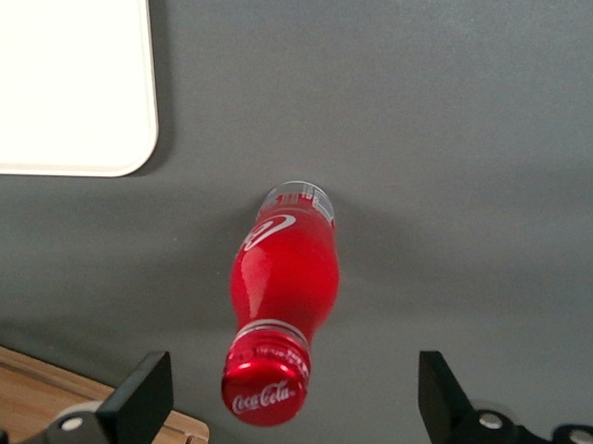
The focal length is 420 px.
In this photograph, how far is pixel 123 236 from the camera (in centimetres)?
30.5

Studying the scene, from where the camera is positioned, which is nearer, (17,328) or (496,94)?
(496,94)

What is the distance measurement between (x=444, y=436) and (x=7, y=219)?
317mm

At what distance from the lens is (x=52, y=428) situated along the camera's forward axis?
0.325ft

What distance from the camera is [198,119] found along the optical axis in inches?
10.92

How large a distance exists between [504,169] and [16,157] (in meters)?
0.331

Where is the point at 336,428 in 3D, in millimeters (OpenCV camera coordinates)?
(34, 174, 353)

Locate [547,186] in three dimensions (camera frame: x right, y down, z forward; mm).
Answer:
(176, -25, 284)

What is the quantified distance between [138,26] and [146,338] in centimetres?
22.4

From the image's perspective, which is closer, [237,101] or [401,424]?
[237,101]

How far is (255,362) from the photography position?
0.125 metres

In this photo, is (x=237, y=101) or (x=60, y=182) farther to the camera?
(x=60, y=182)

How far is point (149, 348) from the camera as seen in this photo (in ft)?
1.094

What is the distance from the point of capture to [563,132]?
0.893ft

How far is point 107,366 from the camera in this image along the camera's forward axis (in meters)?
0.340

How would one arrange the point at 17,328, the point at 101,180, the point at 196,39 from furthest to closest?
the point at 17,328 > the point at 101,180 > the point at 196,39

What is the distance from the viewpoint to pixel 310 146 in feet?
0.921

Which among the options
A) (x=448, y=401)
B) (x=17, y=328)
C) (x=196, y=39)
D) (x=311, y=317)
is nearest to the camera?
(x=448, y=401)

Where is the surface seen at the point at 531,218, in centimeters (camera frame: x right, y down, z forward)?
(16.8, -0.3, 29.1)

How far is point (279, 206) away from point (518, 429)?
165 millimetres

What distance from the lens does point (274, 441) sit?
359 millimetres

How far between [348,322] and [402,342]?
0.047 metres

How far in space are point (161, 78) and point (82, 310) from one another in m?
0.184
